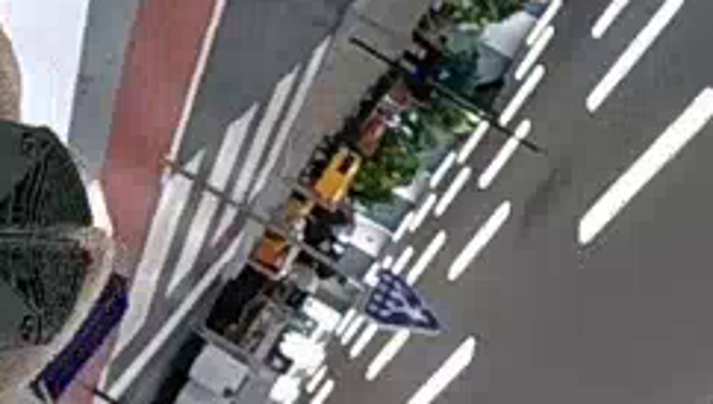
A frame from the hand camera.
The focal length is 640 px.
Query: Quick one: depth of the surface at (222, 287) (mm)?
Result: ~9114 millimeters
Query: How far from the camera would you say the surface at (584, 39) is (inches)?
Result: ~349.7 inches
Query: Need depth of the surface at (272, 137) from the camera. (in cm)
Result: ~672.8 centimeters
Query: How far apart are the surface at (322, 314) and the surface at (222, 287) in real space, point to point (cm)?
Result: ~281.6 centimeters
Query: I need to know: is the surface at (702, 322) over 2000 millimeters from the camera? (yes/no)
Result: yes
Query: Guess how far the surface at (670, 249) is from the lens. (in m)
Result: ~3.466 meters
